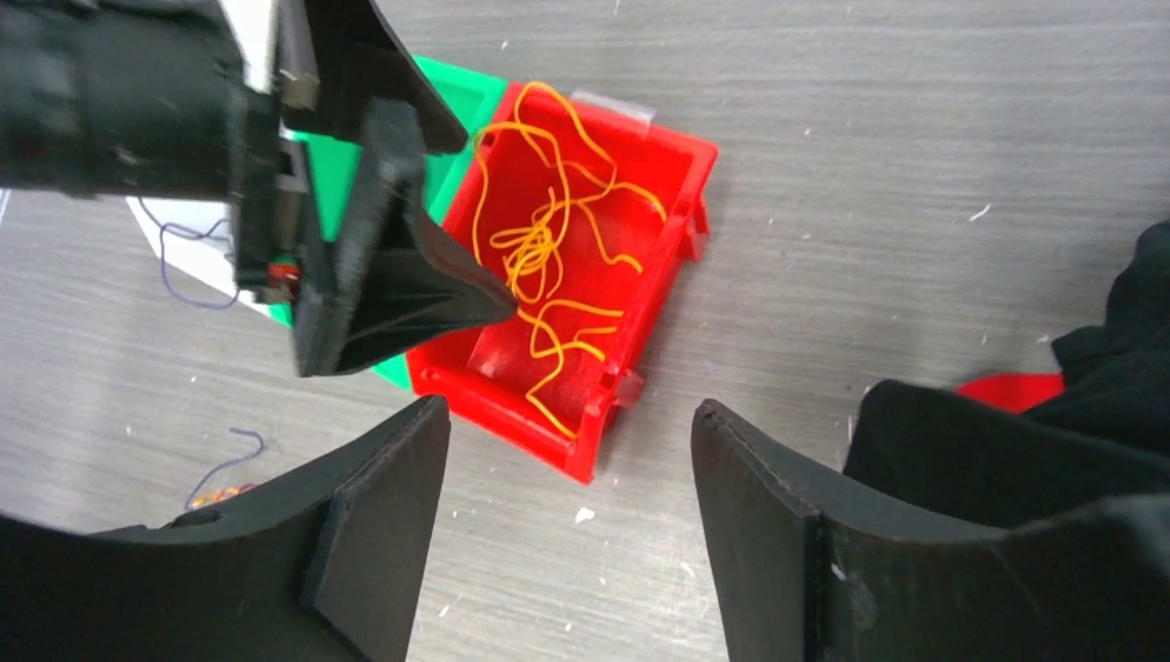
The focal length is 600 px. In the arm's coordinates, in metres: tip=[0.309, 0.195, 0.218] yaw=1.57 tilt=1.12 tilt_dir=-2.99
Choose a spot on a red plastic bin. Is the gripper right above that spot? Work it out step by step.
Red plastic bin: pixel (668, 152)
Where the gripper would land: (674, 446)
Gap right in the picture ≈ 0.013 m
Gap up in the picture ≈ 0.137 m
Picture right, in the arm's axes = (cos(yaw), sin(yaw)) = (cos(1.57), sin(1.57)) = (0.001, 1.000)
Picture up, in the arm's axes = (-sin(yaw), cos(yaw)) = (-1.000, 0.001)
Move = gap right × picture right + gap up × picture up = 0.013 × (0.001, 1.000) + 0.137 × (-1.000, 0.001) = (-0.137, 0.013) m
Target = tip + move = (0.309, 0.195) + (-0.137, 0.013) = (0.172, 0.208) m
Distance to move = √((-0.137)² + 0.013²) = 0.138 m
Lined up (within 0.02 m)? 0.138 ≥ 0.02, so no
